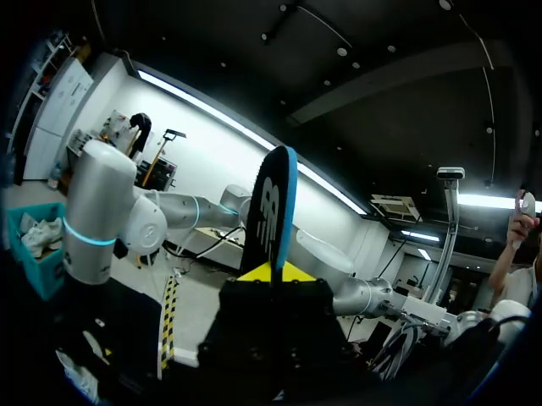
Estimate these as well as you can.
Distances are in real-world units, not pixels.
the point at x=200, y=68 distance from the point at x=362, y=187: 4.40m
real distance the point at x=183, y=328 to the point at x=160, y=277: 0.88m
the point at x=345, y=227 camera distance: 4.40m
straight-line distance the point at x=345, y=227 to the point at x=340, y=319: 2.34m
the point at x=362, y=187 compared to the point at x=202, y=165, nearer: the point at x=202, y=165
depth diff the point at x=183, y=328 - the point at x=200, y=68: -1.19m
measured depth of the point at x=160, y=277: 1.81m
